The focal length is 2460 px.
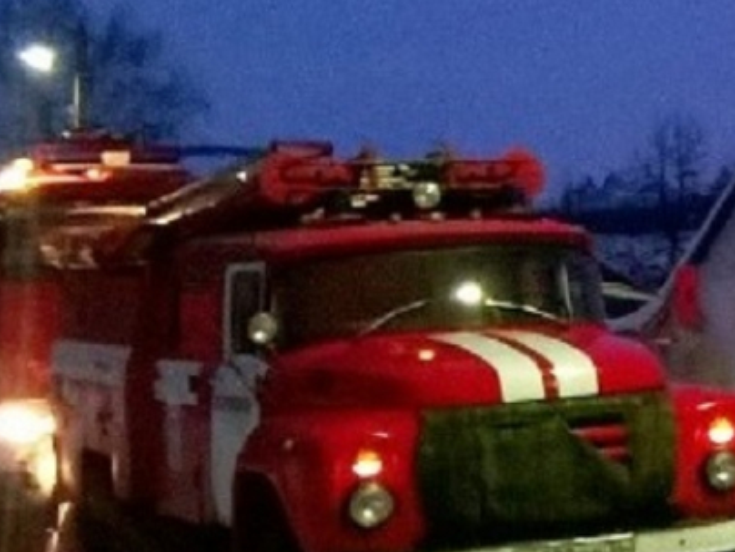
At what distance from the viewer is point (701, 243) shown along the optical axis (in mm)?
54197

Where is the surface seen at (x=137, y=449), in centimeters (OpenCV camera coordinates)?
(-131, 98, 1406)

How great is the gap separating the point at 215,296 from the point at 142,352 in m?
1.21

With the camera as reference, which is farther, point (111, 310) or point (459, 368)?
point (111, 310)

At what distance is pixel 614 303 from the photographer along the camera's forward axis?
46.7 ft

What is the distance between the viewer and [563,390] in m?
11.2

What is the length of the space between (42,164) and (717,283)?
35.4 meters

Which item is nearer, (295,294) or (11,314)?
(295,294)

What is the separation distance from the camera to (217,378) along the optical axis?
12.7 meters

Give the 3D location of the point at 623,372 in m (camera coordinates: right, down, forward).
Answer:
(1.19, 0.45, 11.45)

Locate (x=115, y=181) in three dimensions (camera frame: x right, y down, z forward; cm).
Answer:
(-204, -77, 2011)

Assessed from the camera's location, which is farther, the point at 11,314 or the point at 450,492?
the point at 11,314

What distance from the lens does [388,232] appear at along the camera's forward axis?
1233cm

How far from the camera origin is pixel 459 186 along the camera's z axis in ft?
43.3

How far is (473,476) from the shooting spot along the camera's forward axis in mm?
11024

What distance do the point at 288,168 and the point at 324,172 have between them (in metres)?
0.19

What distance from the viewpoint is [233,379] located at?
1239cm

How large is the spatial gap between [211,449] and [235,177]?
5.05 ft

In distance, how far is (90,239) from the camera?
1666cm

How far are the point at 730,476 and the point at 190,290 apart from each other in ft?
11.1

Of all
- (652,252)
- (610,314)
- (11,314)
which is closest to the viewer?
(610,314)

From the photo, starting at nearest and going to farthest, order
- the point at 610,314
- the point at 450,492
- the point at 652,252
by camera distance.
the point at 450,492 < the point at 610,314 < the point at 652,252

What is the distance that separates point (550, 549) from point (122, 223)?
6181mm
